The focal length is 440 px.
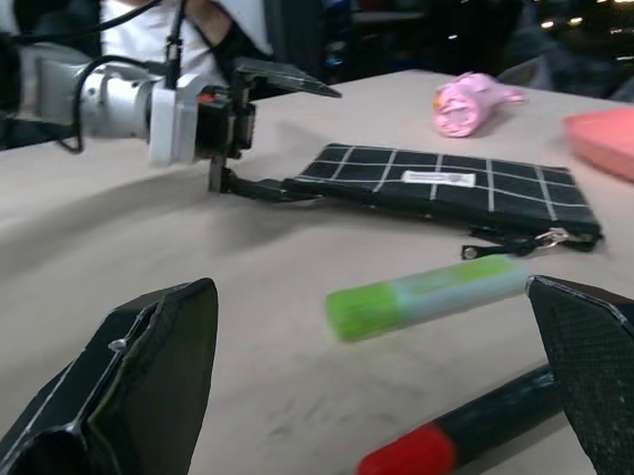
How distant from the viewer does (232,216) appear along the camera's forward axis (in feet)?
1.156

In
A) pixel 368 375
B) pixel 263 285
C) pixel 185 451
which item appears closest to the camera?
pixel 185 451

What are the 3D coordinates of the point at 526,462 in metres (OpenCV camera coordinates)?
(0.076, 0.082, 0.154)

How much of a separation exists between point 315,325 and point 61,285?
0.178 meters

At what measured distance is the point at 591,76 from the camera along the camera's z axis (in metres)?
0.932

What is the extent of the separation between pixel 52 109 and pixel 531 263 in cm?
33.8

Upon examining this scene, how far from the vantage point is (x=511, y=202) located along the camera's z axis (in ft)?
0.978

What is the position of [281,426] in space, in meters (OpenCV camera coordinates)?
(-0.014, 0.078, 0.177)

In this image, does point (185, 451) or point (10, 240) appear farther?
point (10, 240)

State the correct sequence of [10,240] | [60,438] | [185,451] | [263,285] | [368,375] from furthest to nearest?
1. [10,240]
2. [263,285]
3. [368,375]
4. [185,451]
5. [60,438]

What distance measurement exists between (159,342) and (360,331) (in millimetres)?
163

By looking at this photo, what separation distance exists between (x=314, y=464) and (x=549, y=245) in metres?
0.207

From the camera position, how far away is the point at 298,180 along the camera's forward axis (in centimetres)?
34.1

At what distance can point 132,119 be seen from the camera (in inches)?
11.99

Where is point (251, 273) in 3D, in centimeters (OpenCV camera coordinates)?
(-4.1, 2.3, 27.9)

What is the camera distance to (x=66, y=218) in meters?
0.379

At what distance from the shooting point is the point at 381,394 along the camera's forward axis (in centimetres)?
18.8

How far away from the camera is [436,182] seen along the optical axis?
0.327 meters

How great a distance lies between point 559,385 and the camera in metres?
0.087

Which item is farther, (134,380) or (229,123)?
(229,123)

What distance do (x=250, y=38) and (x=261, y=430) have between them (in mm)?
957

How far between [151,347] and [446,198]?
0.886ft
